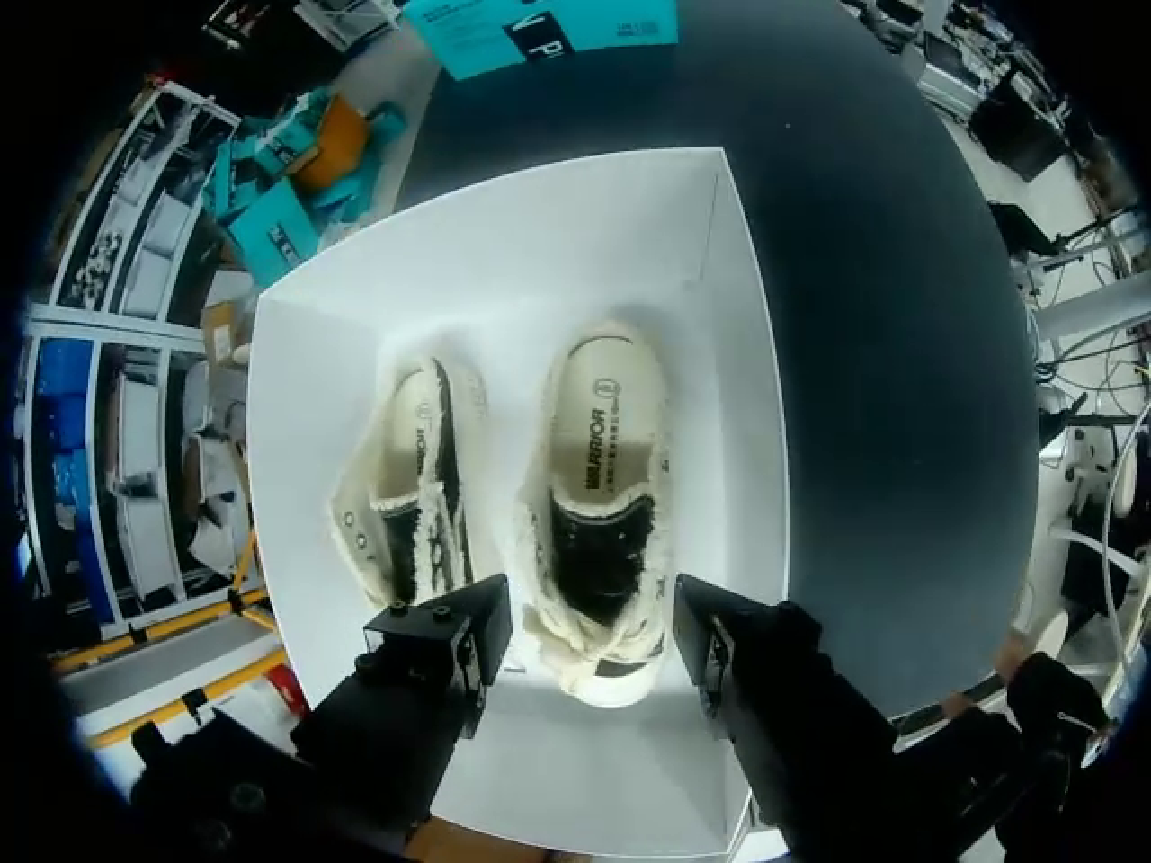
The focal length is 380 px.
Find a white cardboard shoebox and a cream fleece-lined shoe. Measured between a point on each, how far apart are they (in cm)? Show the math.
White cardboard shoebox: pixel (522, 234), depth: about 18.5 cm
Cream fleece-lined shoe: pixel (601, 506), depth: about 18.8 cm
Difference across the image: about 15.3 cm
Depth difference = 18.8 - 18.5 = 0.3 cm
Distance = sqrt(difference across the image^2 + depth difference^2) = sqrt(15.3^2 + 0.3^2) = 15.3 cm
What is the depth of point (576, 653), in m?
0.197
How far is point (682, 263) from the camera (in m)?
0.230
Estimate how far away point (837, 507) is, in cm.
23.6
